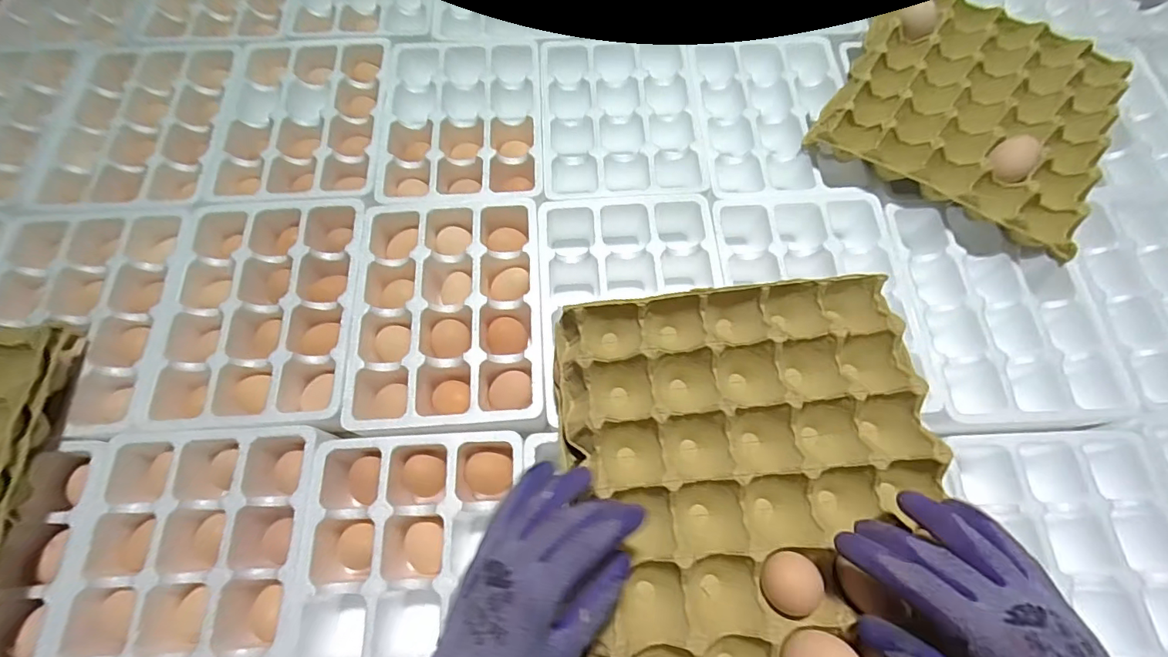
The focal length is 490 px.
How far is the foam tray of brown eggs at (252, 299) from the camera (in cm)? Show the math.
Opposite edges: (249, 203), (249, 417)
Actual span ~ 22.3 cm
Span in pixels = 417 - 203 = 214 px
Distance from the camera = focal length * actual span / span in pixels = 490 * 22.3 / 214 = 51.1 cm
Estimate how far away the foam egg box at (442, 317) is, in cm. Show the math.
Opposite edges: (441, 207), (441, 428)
Actual span ~ 23.2 cm
Span in pixels = 428 - 207 = 221 px
Distance from the camera = focal length * actual span / span in pixels = 490 * 23.2 / 221 = 51.4 cm
